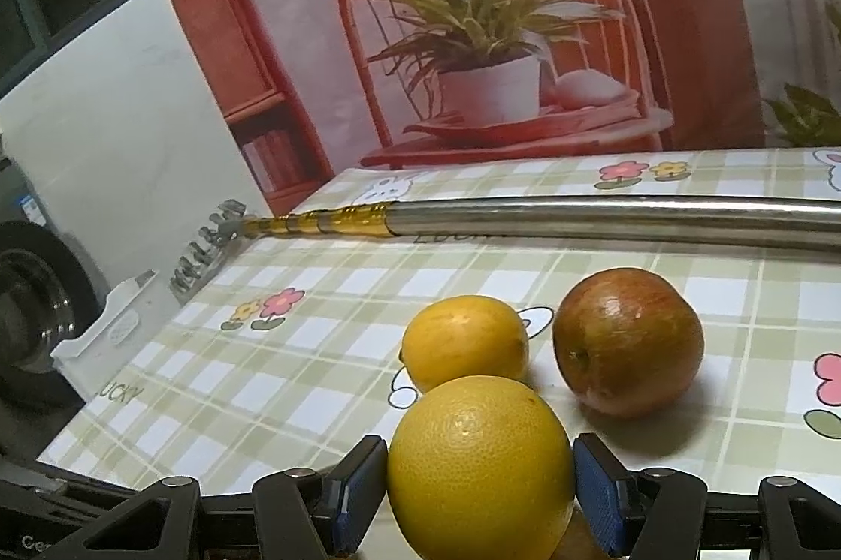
Toward which side of the frame must the lemon at (478,456) be moved to get to the big brown-red fruit at (628,344)? Say left or right.
Answer:
Right.
On the screen, which way vertically is the big brown-red fruit at (628,344) from the lemon at (478,456)? Up or down?
Answer:
Up.
is a 31 mm opening between the fingers wide enough for the big brown-red fruit at (628,344)?
Answer:
No.
To reach where the lemon at (478,456) sits, must the big brown-red fruit at (628,344) move closer to the camera or farther from the camera?
Answer:
Closer.
